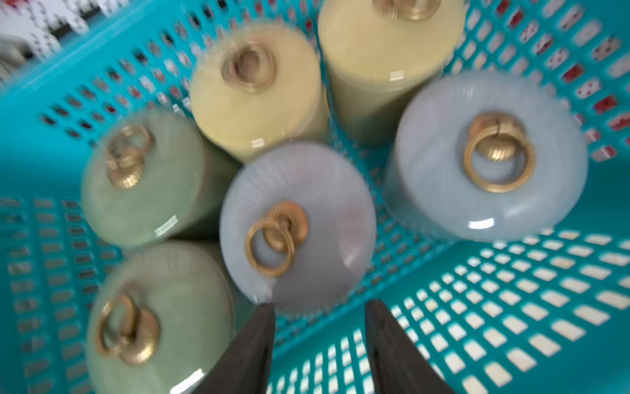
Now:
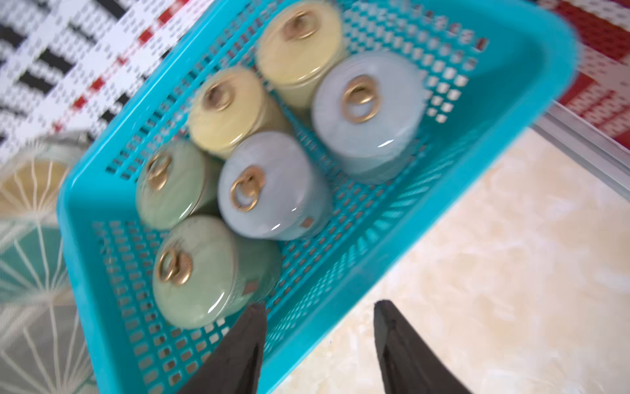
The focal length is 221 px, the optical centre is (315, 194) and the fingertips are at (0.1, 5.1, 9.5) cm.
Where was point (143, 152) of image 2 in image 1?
[107, 105]
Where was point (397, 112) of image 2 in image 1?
[542, 198]
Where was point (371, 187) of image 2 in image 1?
[415, 239]
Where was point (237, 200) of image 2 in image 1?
[254, 251]
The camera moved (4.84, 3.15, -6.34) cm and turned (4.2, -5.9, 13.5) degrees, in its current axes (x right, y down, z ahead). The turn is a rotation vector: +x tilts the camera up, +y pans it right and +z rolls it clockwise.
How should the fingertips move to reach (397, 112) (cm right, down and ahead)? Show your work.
Same point in image 1: (542, 198)
Lens distortion: small
Without the rotation = (542, 198) rotated by (-4.2, 5.9, -13.5) degrees = (589, 153)
Shift in x = 589 − 397 = 192 px
Pixels from centre = 589 − 315 = 274 px
Depth = (focal length × move right − pixels from centre × move ahead) / shift = (221 × 4.84 − 274 × (-6.34)) / 192 = (1069.64 − (-1737.16)) / 192 = 2806.8 / 192 = 14.6 cm
Right of the camera ≈ 5.4 cm
Down from the camera ≈ -5.0 cm
Offset = (right, down, depth) − fingertips = (5.4, -5.0, 14.6) − (0.1, 5.1, 9.5) = (5.3, -10.1, 5.1) cm
If I closed now, would that point be between the fingertips? no
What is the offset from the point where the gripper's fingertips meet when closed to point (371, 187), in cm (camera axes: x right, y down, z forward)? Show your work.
Same point in image 1: (415, 239)
Lens distortion: small
Without the rotation = (415, 239) rotated by (-4.2, 5.9, -13.5) degrees = (456, 230)
Shift in x = 456 − 371 = 85 px
Pixels from centre = 456 − 315 = 141 px
Depth = (focal length × move right − pixels from centre × move ahead) / shift = (221 × 4.84 − 141 × (-6.34)) / 85 = (1069.64 − (-893.94)) / 85 = 1963.58 / 85 = 23.1 cm
Right of the camera = (x − centre x) × depth / focal length = (371 − 315) × 23.1 / 221 = 5.9 cm
Down from the camera = (y − centre y) × depth / focal length = (187 − 194) × 23.1 / 221 = -0.7 cm
Offset = (right, down, depth) − fingertips = (5.9, -0.7, 23.1) − (0.1, 5.1, 9.5) = (5.8, -5.8, 13.6) cm
If I closed now, would that point be between the fingertips? no
